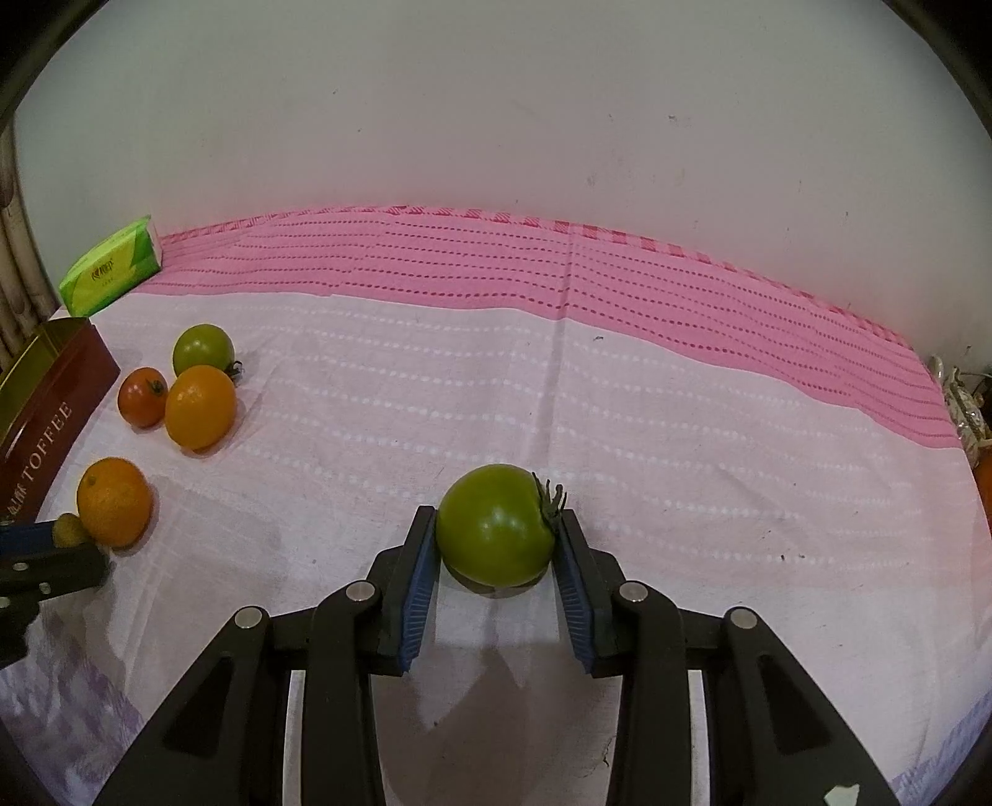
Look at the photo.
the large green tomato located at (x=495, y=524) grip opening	3.3 cm
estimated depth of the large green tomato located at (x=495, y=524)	9.3 cm
